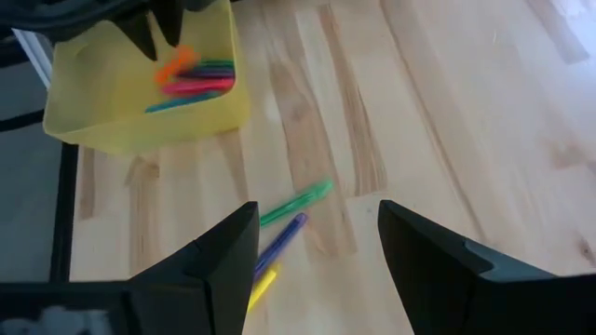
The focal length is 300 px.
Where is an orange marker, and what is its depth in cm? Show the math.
Pixel: (184, 60)
Edges: (158, 83), (191, 50)
Size in pixels = √((191 - 158)² + (83 - 50)²) = 47 px
Real size ≈ 5.5 cm
Distance from the camera = focal length × real size / size in pixels = 300 × 5.5 / 47 = 35.1 cm
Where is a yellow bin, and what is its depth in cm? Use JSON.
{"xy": [104, 89], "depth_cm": 35.0}
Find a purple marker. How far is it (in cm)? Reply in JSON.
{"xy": [282, 240], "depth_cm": 27.0}
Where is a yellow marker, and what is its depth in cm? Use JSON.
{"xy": [259, 288], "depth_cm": 25.7}
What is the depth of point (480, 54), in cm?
30.8
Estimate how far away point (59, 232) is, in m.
0.308
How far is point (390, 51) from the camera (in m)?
0.325
